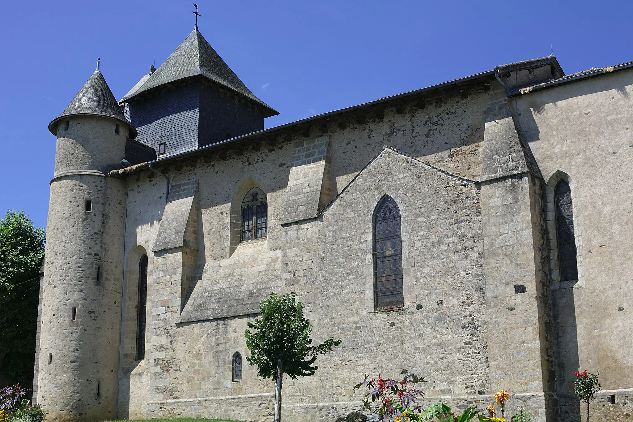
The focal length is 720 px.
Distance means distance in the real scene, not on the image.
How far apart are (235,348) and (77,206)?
7135 mm

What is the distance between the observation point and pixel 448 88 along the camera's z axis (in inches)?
633

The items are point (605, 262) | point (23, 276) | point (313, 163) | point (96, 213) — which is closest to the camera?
point (605, 262)

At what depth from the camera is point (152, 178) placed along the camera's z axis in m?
21.7

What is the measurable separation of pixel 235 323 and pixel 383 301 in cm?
413

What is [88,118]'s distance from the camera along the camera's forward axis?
2172cm

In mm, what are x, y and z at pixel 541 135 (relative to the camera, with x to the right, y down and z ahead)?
(4675, -1573, 14852)

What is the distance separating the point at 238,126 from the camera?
25.3 metres

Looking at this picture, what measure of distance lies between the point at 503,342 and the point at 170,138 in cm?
1435

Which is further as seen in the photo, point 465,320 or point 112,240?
point 112,240

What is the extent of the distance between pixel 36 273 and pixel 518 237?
19365 millimetres

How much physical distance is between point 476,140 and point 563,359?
4.92 meters

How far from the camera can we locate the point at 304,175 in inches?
706

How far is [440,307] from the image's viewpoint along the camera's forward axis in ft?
48.5

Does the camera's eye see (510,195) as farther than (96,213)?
No

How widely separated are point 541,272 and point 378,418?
5.53 m

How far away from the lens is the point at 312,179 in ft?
58.1

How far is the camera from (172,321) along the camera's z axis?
63.1 feet

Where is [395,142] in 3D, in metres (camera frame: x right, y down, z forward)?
(1.86, -1.62, 16.84)

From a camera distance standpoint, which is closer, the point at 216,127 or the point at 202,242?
the point at 202,242

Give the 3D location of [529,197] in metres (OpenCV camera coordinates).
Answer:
(4.17, -0.27, 14.02)

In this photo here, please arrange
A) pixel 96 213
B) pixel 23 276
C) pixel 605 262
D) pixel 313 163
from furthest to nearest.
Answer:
pixel 23 276 > pixel 96 213 > pixel 313 163 > pixel 605 262

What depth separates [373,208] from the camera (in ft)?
53.6
